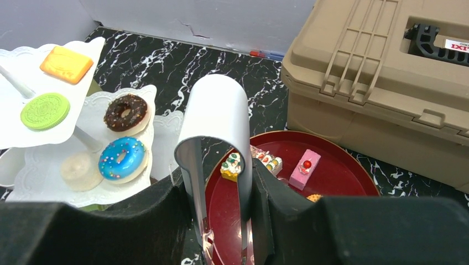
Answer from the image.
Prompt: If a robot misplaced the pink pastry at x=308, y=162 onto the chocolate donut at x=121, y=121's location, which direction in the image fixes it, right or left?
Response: right

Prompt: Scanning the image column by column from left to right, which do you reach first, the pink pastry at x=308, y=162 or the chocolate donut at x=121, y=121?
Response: the chocolate donut

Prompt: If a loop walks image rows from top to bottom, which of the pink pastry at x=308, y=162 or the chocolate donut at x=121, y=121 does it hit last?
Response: the pink pastry

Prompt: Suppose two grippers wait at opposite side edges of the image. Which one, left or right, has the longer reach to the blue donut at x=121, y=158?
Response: right

